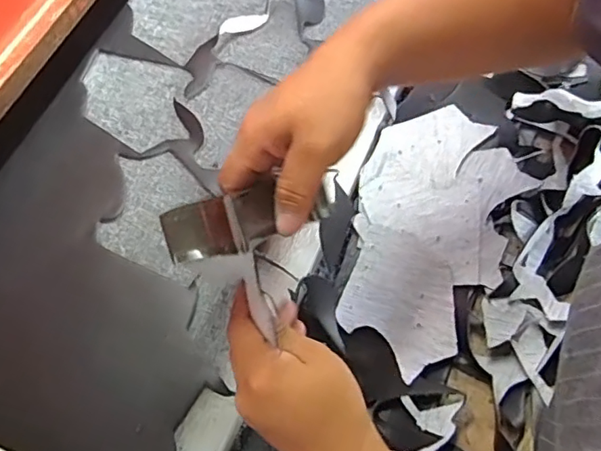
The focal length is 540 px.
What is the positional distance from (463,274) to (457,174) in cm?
10.0

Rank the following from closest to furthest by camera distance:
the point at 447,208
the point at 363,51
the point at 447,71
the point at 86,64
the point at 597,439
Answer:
the point at 597,439 < the point at 363,51 < the point at 447,71 < the point at 447,208 < the point at 86,64

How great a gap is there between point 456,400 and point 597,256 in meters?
0.178

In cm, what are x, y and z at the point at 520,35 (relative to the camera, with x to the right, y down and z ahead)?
(14.4, -12.4, 35.5)

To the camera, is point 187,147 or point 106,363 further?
point 187,147

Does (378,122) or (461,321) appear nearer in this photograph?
(461,321)

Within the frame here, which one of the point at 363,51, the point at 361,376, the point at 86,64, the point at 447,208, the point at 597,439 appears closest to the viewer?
the point at 597,439

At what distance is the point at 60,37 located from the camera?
524mm

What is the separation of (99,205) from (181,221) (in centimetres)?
23.5

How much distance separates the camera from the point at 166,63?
56.7 centimetres

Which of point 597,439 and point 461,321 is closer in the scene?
point 597,439

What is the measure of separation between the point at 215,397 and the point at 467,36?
1.039 feet

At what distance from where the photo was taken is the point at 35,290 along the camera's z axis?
0.479 metres

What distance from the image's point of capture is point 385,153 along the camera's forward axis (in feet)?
1.732

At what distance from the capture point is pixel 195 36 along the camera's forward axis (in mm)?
581

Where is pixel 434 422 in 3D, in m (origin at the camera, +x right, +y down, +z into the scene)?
(0.102, 0.150, 0.414)

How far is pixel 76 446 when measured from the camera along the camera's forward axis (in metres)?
0.424

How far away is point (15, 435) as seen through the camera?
0.418 metres

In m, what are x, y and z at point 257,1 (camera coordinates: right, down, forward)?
(-0.048, -0.250, 0.605)

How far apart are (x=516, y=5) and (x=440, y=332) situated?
251 millimetres

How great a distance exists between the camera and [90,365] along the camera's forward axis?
46.5 cm

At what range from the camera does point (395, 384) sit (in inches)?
17.09

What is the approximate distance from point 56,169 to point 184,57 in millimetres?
176
